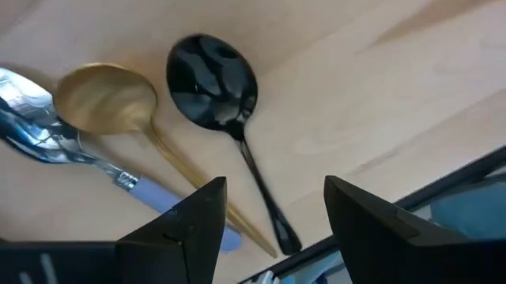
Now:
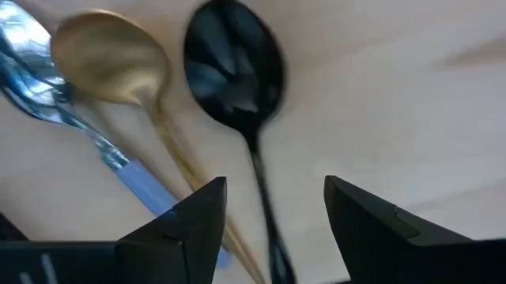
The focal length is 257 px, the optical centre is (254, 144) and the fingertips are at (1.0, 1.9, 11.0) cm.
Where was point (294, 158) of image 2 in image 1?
[278, 145]
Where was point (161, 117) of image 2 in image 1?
[157, 136]
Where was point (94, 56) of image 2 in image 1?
[95, 101]
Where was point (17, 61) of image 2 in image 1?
[16, 115]
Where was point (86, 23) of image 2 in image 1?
[81, 76]
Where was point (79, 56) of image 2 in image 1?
[82, 104]
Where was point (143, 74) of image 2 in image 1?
[138, 106]
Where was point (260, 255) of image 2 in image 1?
[266, 231]
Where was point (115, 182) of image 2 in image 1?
[130, 200]
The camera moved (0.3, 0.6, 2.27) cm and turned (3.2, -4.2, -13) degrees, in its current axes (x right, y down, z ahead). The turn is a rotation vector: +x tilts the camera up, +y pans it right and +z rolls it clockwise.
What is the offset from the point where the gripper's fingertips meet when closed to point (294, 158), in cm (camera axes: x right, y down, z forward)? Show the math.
Match in image 1: (278, 145)
Lens distortion: small
Without the rotation = (278, 145) rotated by (-3.2, 4.2, 13) degrees = (295, 167)
Disparity in y = 167 - 158 = 9 px, too small to triangulate
Depth by eye: about 13.1 cm
Right of the camera = (x - centre x) * depth / focal length = (294 - 254) * 13.1 / 257 = 2.0 cm
Down from the camera = (y - centre y) * depth / focal length = (158 - 144) * 13.1 / 257 = 0.7 cm
Offset = (right, down, depth) - fingertips = (2.0, 0.7, 13.1) - (1.0, 1.9, 11.0) = (1.0, -1.2, 2.1) cm
Would closing now pinch that exact spot? no
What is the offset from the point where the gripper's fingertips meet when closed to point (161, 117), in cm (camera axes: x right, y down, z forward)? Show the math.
Match in image 1: (157, 136)
Lens distortion: small
Without the rotation = (157, 136) rotated by (-3.2, 4.2, 13) degrees = (181, 131)
Disparity in x = 181 - 161 = 20 px
Pixels from centre = 181 - 254 = -73 px
Depth = (focal length * move right - pixels from centre * move ahead) / disparity = (257 * 0.3 - (-73) * 2.27) / 20 = (77.1 - (-165.71)) / 20 = 242.81 / 20 = 12.1 cm
Right of the camera = (x - centre x) * depth / focal length = (161 - 254) * 12.1 / 257 = -4.4 cm
Down from the camera = (y - centre y) * depth / focal length = (117 - 144) * 12.1 / 257 = -1.3 cm
Offset = (right, down, depth) - fingertips = (-4.4, -1.3, 12.1) - (1.0, 1.9, 11.0) = (-5.4, -3.2, 1.1) cm
Would closing now pinch that exact spot? no
